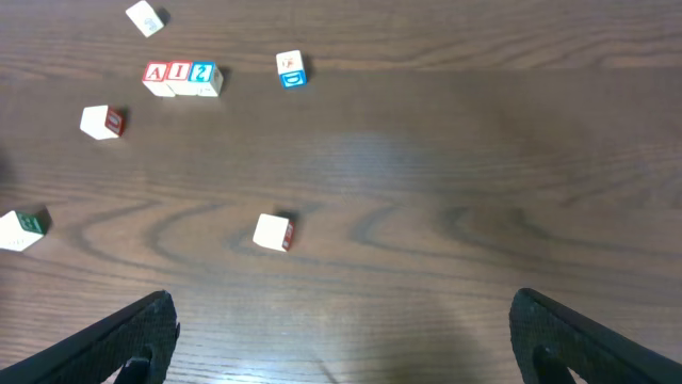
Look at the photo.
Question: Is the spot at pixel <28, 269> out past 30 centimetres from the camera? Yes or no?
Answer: Yes.

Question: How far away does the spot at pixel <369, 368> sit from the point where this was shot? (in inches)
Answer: 13.0

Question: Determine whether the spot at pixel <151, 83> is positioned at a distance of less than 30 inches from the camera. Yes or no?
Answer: Yes.

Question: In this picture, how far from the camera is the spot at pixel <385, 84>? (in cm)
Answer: 43.4

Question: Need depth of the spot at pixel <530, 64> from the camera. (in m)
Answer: 0.427

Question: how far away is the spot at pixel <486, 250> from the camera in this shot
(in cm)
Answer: 35.8

